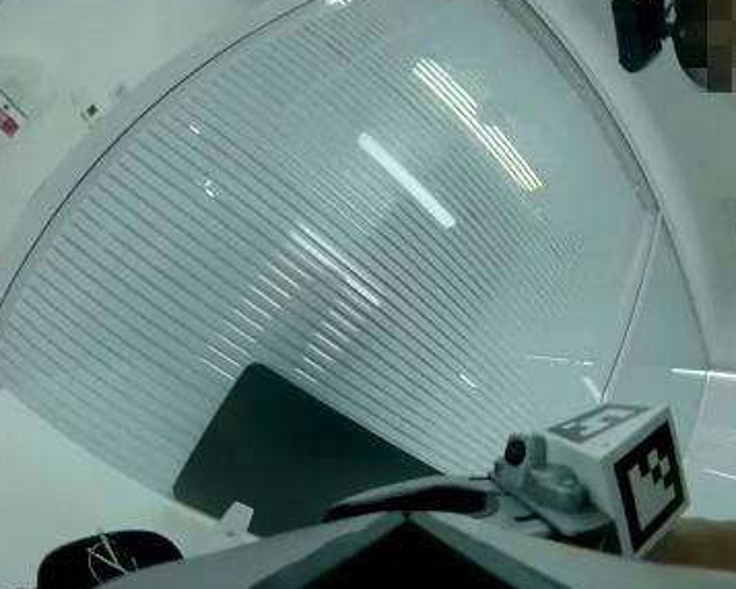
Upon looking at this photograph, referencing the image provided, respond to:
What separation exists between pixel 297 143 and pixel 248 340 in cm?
32.1

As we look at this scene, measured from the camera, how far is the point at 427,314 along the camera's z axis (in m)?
0.55

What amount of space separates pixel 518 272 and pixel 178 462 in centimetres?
72.6

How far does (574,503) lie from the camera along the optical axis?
106 millimetres

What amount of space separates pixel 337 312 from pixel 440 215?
0.906 ft

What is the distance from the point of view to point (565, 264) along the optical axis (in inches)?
28.59

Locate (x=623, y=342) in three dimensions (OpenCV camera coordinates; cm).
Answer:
(81.0, 11.7, 80.0)

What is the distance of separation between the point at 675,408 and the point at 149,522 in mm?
1889

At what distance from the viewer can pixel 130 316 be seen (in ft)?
1.26

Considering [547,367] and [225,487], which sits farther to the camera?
[547,367]

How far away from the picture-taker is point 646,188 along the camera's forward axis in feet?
3.24

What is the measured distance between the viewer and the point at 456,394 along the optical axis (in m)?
0.55

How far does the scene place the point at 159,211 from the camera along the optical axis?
1.352 feet

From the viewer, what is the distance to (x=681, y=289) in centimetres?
107.5

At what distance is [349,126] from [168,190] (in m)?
0.31

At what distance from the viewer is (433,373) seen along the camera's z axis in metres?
0.54

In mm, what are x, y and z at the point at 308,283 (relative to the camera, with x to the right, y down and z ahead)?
(-91, -18, 478)

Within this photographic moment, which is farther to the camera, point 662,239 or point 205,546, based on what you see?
point 662,239

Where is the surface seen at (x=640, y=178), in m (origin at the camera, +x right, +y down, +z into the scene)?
(1.036, -0.520, 0.977)

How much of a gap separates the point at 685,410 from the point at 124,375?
215.8 centimetres

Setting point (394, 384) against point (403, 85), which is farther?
point (403, 85)

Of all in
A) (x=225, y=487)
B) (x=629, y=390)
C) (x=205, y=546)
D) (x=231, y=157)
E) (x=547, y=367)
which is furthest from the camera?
(x=629, y=390)

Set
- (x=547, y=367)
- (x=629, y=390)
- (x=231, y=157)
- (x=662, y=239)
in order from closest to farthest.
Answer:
(x=231, y=157)
(x=547, y=367)
(x=629, y=390)
(x=662, y=239)
